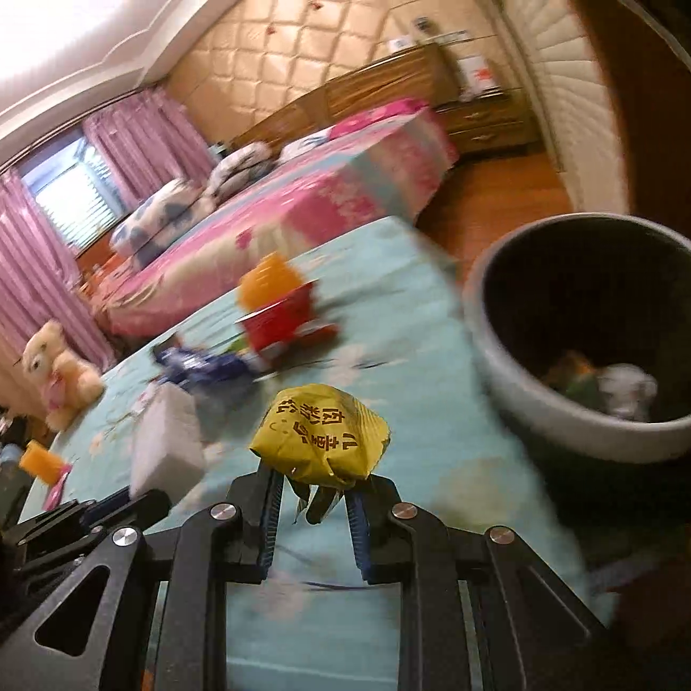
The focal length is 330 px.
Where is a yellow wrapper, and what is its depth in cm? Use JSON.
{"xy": [315, 432], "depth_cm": 9.5}
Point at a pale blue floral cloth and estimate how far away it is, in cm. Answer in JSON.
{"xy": [312, 627], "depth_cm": 12.7}
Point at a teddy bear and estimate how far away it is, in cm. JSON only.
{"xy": [67, 382], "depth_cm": 56.5}
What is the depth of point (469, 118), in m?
1.38
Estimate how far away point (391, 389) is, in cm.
20.9
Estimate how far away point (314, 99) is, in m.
1.89
